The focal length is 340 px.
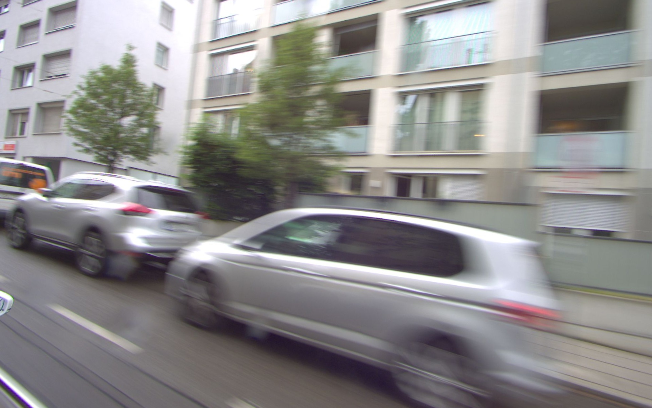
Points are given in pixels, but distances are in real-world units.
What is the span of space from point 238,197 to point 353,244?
8.64m

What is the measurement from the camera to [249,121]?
27.4 ft

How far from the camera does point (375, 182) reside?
11969mm

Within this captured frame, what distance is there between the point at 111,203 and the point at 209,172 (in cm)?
464

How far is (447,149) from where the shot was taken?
11.2m

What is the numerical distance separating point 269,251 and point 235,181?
25.3 feet

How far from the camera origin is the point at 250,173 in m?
11.2

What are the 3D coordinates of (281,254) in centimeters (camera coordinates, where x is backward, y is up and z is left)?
(-388, -46, 54)

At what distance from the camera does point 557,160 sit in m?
9.74

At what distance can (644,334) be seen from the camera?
5.14 metres

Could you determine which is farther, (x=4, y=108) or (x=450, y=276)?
(x=4, y=108)

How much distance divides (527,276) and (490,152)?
8.65 m

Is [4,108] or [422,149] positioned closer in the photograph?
[422,149]

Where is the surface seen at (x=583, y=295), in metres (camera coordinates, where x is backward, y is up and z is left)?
(-5.54, -1.32, -4.23)

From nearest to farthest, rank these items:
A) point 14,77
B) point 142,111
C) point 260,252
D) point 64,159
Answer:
1. point 260,252
2. point 142,111
3. point 64,159
4. point 14,77

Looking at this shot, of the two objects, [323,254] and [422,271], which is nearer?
[422,271]

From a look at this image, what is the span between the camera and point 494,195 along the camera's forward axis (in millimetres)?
10249

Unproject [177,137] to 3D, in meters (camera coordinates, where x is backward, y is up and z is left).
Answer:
(-25.29, 5.47, 11.33)

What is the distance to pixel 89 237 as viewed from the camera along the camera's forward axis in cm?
570

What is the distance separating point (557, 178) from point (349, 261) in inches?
361

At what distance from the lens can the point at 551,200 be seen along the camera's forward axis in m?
9.93

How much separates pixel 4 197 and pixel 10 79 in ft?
70.9

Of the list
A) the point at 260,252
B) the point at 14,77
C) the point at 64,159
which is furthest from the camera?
the point at 14,77
